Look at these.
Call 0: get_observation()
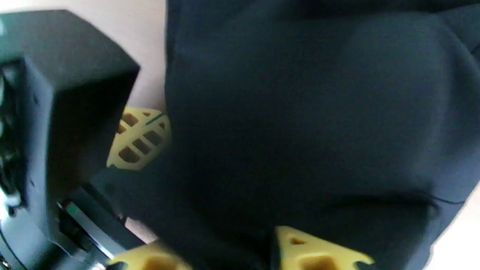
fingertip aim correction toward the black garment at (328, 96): Right 3.6 cm; up 3.2 cm
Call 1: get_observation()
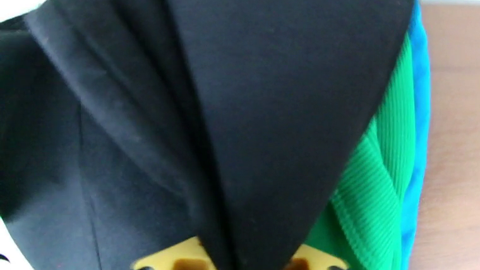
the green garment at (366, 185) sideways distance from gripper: Right 4.5 cm
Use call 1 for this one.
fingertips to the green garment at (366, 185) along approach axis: 0.9 cm
